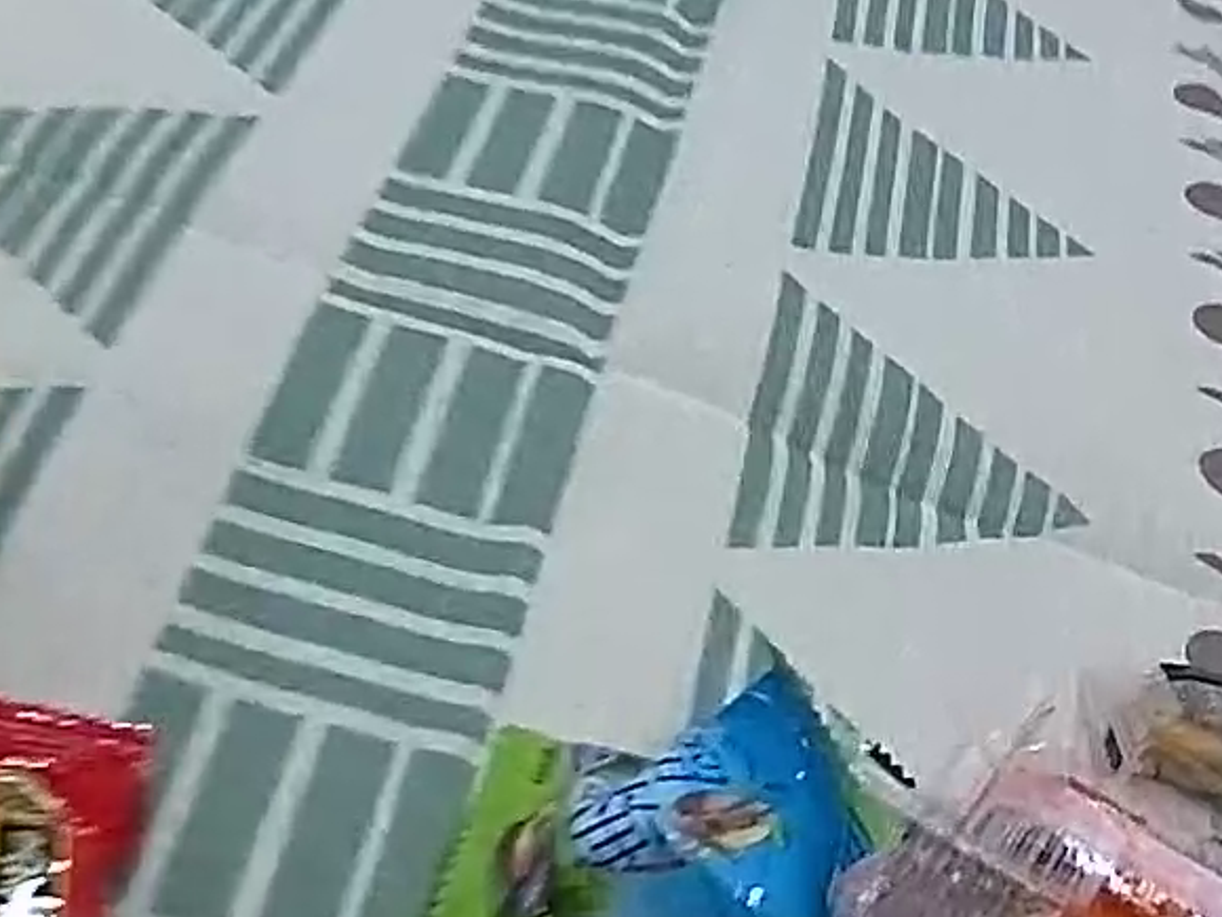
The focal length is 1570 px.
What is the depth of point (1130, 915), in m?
0.24
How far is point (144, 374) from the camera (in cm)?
26.0
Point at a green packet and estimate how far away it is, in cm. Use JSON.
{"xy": [593, 863], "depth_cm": 20.6}
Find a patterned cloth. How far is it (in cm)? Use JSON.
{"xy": [593, 178], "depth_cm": 31.6}
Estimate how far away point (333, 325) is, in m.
0.28
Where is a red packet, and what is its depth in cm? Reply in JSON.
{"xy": [30, 787], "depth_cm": 20.1}
